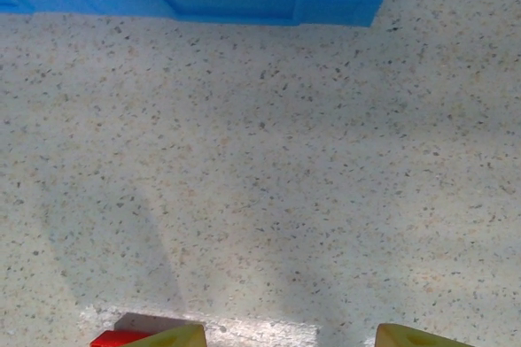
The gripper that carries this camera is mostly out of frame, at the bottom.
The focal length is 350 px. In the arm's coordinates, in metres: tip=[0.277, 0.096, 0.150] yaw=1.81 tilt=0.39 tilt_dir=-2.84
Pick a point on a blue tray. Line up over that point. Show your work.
Blue tray: pixel (270, 11)
Going straight down, the gripper lands at: (294, 249)
Gap right in the picture ≈ -0.010 m
Gap up in the picture ≈ 0.137 m
Picture right, in the arm's axes = (cos(yaw), sin(yaw)) = (cos(1.81), sin(1.81)) = (-0.237, 0.972)
Picture up, in the arm's axes = (-sin(yaw), cos(yaw)) = (-0.972, -0.237)
Move = gap right · picture right + gap up · picture up = -0.010 · (-0.237, 0.972) + 0.137 · (-0.972, -0.237) = (-0.131, -0.042) m
Target = tip + move = (0.277, 0.096) + (-0.131, -0.042) = (0.146, 0.054) m
Distance to move = √((-0.131)² + (-0.042)²) = 0.138 m
Lined up already (within 0.02 m)? 0.138 ≥ 0.02, so no
